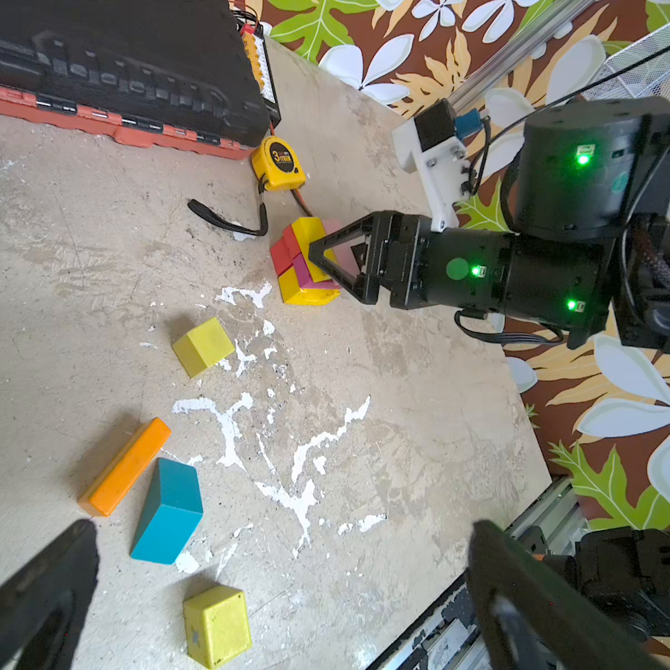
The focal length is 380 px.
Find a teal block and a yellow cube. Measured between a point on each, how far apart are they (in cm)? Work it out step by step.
Teal block: pixel (171, 515), depth ≈ 23.2 cm
Yellow cube: pixel (216, 610), depth ≈ 22.6 cm
Gap in the image plane ≈ 5.9 cm
Depth gap = 23.2 - 22.6 = 0.6 cm
Distance = sqrt(gap in the image plane^2 + depth gap^2) = sqrt(5.9^2 + 0.6^2) = 5.9 cm
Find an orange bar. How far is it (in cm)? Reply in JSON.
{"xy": [112, 484], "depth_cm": 21.4}
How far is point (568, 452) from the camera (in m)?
0.69
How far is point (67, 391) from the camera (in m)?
0.24
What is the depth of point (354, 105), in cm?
65.9
